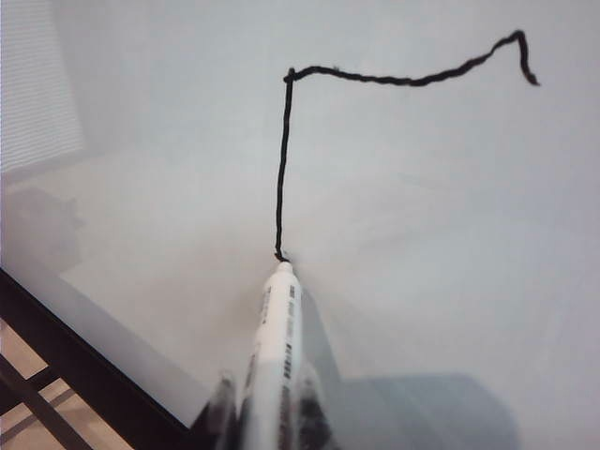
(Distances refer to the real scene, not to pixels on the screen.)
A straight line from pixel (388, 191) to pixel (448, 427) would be 98 mm long.
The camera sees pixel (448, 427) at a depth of 166 mm.
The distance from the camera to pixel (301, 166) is 159 mm.
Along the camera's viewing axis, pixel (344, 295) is 172 mm out.
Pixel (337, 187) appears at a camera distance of 152 mm.
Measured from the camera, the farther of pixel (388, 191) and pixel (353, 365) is pixel (353, 365).
